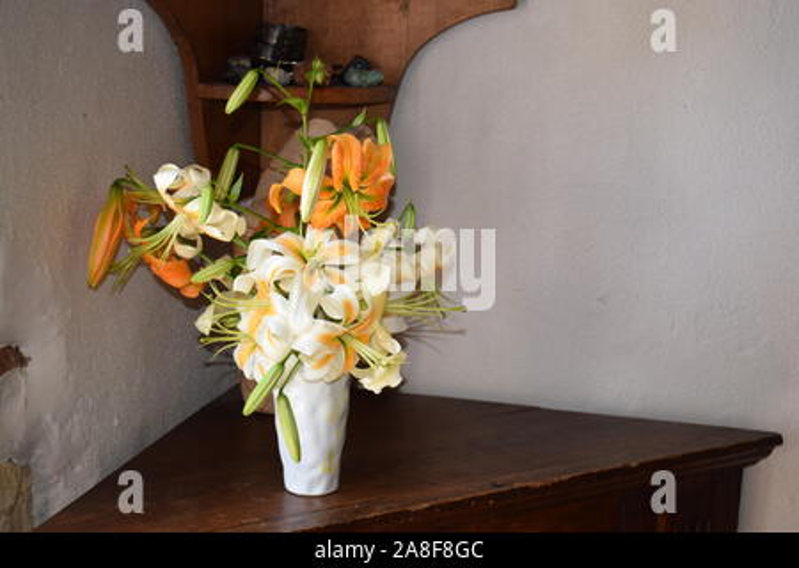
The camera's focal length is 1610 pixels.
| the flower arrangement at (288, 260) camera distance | 7 ft |
